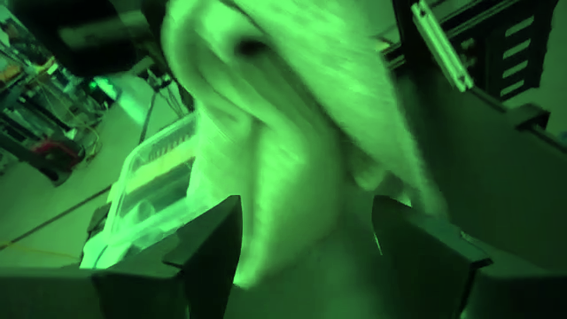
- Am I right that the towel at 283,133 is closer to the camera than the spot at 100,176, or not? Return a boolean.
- True
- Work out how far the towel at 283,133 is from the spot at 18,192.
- Around 4.53 meters.
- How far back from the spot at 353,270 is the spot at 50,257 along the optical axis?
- Around 1.82 meters.
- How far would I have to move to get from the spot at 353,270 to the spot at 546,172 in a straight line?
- Around 0.22 meters.
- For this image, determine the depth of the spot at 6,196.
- Around 3.44 meters.
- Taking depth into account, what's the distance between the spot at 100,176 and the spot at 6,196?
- Around 1.84 meters.
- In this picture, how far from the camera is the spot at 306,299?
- Around 0.32 meters.
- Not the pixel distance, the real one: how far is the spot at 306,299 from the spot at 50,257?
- Around 2.61 meters.
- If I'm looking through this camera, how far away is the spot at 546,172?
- Around 0.29 meters.
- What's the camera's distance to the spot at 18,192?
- Around 3.34 meters.
